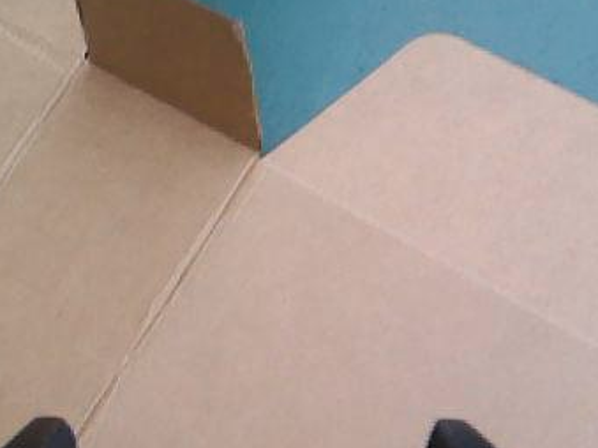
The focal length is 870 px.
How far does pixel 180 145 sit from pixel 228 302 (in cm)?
7.7

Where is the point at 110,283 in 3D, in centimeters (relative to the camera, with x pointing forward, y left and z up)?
(37.9, 8.3, -2.6)

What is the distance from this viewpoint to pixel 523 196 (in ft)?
1.277

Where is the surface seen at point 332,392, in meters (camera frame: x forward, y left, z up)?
(0.365, -0.014, -0.071)

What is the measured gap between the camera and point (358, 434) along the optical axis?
360 mm

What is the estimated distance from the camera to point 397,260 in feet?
1.251

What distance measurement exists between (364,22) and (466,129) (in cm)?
7.1

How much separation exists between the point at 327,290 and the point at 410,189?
59mm

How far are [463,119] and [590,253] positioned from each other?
0.262 feet

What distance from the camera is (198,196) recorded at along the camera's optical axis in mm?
390

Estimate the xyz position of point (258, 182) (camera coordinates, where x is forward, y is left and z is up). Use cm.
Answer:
(39.2, 1.8, 1.9)

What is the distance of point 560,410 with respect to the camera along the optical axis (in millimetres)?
363

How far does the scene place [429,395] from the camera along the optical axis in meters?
0.364

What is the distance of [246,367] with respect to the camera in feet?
1.206

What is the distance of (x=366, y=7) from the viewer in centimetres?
41.7

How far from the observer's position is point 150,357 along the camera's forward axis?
1.211 ft

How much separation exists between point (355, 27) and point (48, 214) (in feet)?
0.547
